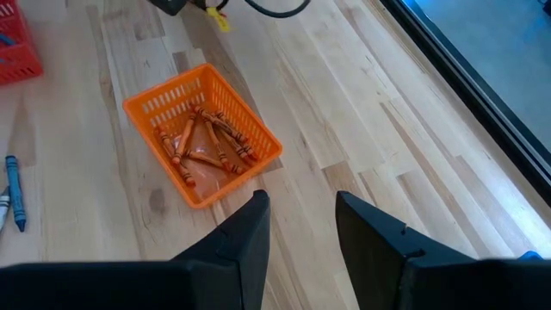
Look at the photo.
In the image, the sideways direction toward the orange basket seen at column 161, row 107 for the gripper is left.
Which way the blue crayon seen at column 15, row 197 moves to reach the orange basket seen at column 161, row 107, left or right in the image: right.
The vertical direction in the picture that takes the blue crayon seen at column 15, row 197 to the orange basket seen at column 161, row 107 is up.
